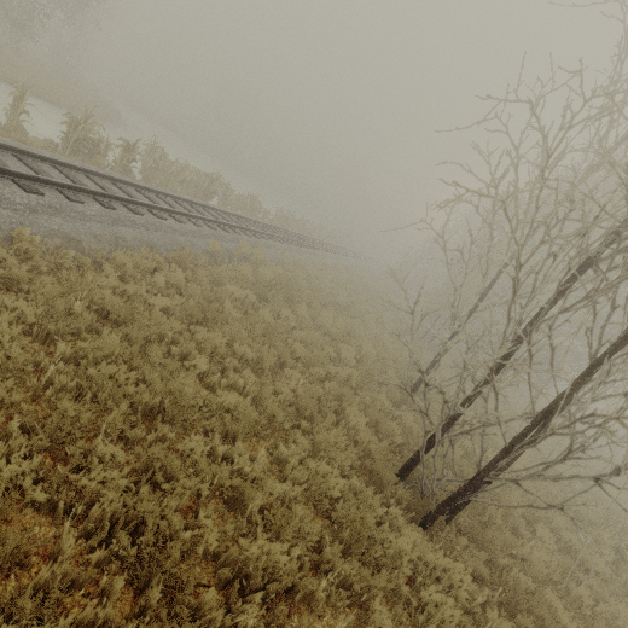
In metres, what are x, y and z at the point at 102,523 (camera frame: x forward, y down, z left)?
(3.58, 1.96, 2.00)

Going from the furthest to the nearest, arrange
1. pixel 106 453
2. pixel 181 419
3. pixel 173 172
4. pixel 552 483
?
pixel 173 172 > pixel 552 483 > pixel 181 419 > pixel 106 453

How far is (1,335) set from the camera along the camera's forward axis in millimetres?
4253

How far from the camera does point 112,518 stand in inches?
144

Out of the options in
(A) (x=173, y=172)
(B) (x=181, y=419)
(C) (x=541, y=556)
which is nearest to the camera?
(B) (x=181, y=419)

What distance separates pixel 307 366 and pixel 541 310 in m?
5.27

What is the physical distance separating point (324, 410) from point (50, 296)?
17.5ft

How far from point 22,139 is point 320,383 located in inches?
445

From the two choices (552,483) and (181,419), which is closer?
(181,419)

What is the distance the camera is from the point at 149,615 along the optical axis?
316 cm

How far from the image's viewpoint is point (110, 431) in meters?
4.46

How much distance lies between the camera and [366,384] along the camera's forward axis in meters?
10.3

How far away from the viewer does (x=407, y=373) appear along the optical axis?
11.2 meters

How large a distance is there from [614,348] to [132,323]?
691 cm

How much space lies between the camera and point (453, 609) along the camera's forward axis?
521cm

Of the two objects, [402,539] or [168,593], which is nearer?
[168,593]

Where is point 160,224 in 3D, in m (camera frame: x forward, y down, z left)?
(10.94, -2.62, 4.48)

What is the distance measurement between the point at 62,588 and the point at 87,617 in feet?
1.24

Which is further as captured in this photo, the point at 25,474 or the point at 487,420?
the point at 487,420

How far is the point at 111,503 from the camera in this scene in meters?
3.67

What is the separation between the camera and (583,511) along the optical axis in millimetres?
11840

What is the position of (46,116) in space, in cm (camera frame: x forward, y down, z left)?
(1806, -965, 1308)
